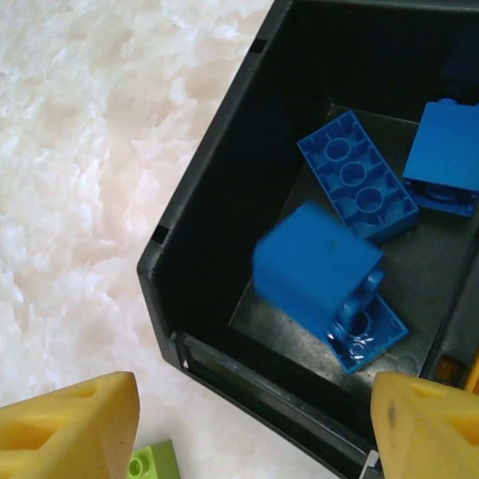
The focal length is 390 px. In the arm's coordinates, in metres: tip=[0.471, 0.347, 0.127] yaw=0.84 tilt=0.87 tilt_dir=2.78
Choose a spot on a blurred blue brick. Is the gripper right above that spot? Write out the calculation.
Blurred blue brick: at (317, 264)
Where the gripper would land: (343, 387)
Gap right in the picture ~ 0.005 m (measured parallel to the ground, though from here the point appears left of the landing spot)
Gap up in the picture ~ 0.044 m
Picture right, in the arm's axes = (cos(yaw), sin(yaw)) = (cos(0.84), sin(0.84)) = (0.667, 0.745)
Picture up, in the arm's axes = (-sin(yaw), cos(yaw)) = (-0.745, 0.667)
Move = gap right * picture right + gap up * picture up = 0.005 * (0.667, 0.745) + 0.044 * (-0.745, 0.667) = (-0.029, 0.033) m
New position = tip + move = (0.471, 0.347) + (-0.029, 0.033) = (0.442, 0.380) m
Length of the move = sqrt((-0.029)**2 + 0.033**2) = 0.044 m
Lined up (within 0.02 m)? 0.044 >= 0.02, so no
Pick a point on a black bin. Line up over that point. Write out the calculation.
Black bin: at (184, 230)
Where the gripper would land: (343, 387)
Gap right in the picture ~ -0.046 m
Gap up in the picture ~ 0.061 m
Picture right, in the arm's axes = (cos(yaw), sin(yaw)) = (cos(0.84), sin(0.84)) = (0.667, 0.745)
Picture up, in the arm's axes = (-sin(yaw), cos(yaw)) = (-0.745, 0.667)
Move = gap right * picture right + gap up * picture up = -0.046 * (0.667, 0.745) + 0.061 * (-0.745, 0.667) = (-0.076, 0.006) m
New position = tip + move = (0.471, 0.347) + (-0.076, 0.006) = (0.395, 0.353) m
Length of the move = sqrt((-0.076)**2 + 0.006**2) = 0.076 m
Lined up already (within 0.02 m)? 0.076 >= 0.02, so no
